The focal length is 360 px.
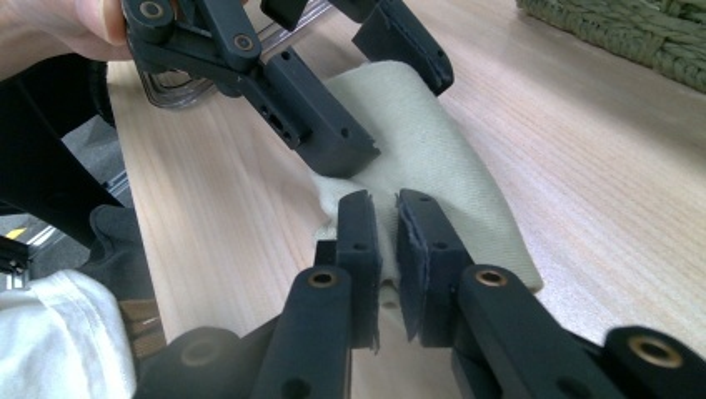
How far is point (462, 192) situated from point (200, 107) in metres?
0.170

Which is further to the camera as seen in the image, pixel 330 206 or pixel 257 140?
pixel 257 140

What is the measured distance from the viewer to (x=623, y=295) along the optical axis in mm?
98

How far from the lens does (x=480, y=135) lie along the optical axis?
0.449 ft

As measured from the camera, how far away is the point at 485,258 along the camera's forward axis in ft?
0.267

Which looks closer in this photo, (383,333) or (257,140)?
(383,333)

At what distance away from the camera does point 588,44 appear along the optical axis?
141 millimetres

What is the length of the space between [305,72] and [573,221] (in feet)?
0.300

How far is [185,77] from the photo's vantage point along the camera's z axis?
0.223m

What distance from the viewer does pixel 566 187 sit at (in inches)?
4.60

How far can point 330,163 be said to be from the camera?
96 mm

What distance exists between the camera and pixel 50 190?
35.3 centimetres

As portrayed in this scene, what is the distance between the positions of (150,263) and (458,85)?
15.4cm

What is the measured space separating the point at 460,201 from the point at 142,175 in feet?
0.568

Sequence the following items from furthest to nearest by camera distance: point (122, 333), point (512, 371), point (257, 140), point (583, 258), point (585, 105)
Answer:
point (122, 333), point (257, 140), point (585, 105), point (583, 258), point (512, 371)

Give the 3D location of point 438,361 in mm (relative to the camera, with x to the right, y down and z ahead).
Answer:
(25, 48, 105)

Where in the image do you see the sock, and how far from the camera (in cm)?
(433, 157), 9.2 cm

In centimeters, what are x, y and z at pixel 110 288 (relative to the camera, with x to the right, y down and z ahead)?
(-16.5, 6.2, 24.6)
